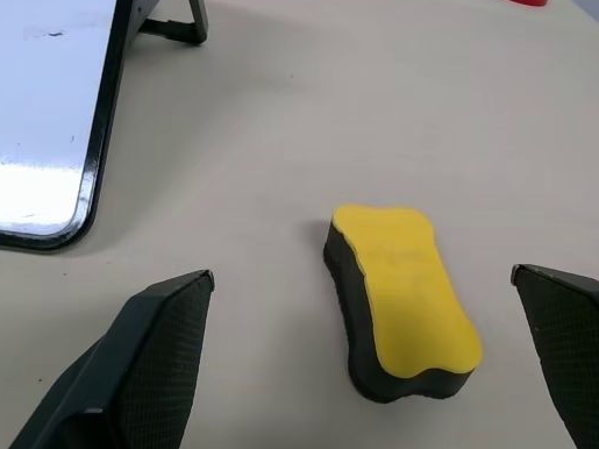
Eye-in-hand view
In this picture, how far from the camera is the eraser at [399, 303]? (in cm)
13.5 centimetres
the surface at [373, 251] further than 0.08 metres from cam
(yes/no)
Yes
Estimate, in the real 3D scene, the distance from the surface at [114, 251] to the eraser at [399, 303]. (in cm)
9.2 centimetres
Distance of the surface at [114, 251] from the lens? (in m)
0.150 metres
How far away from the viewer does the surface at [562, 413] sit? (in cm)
8.1 centimetres
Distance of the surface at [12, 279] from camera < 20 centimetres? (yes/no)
Yes
